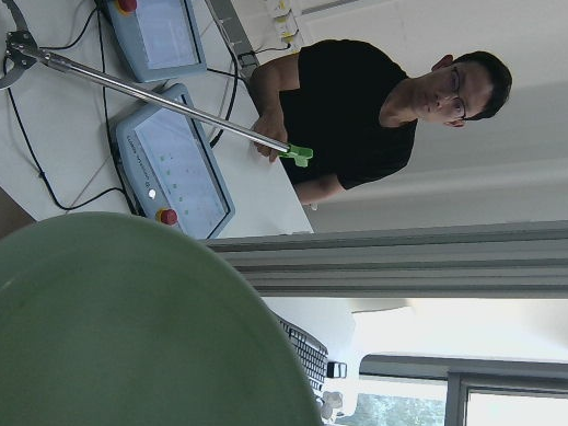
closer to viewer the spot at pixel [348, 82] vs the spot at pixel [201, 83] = the spot at pixel [201, 83]
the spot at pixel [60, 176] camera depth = 0.73 metres
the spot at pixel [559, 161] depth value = 2.31 metres
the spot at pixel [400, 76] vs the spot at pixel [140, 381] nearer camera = the spot at pixel [140, 381]
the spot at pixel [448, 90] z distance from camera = 1.24 metres
